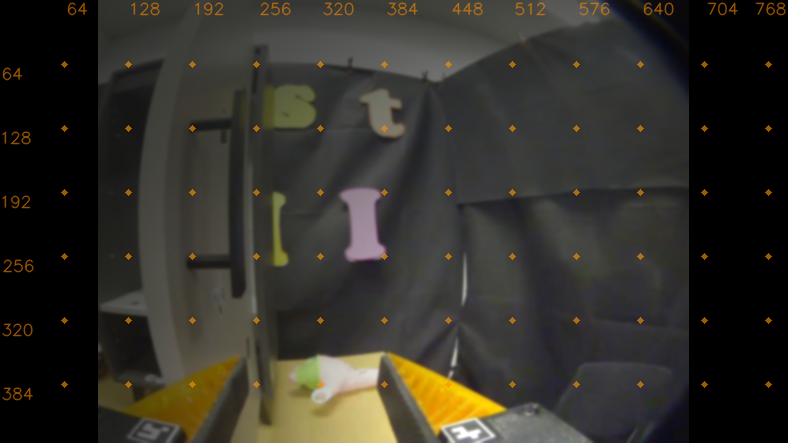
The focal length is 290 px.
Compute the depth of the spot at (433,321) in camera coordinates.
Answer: ~59.8 cm
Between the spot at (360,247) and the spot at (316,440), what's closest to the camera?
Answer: the spot at (316,440)
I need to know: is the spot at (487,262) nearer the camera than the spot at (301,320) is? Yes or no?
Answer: no
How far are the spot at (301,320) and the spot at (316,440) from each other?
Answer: ~31.1 cm
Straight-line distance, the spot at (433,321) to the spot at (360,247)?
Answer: ~26.0 cm
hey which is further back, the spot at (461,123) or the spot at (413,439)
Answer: the spot at (461,123)
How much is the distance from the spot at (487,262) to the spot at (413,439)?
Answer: ~54.5 cm
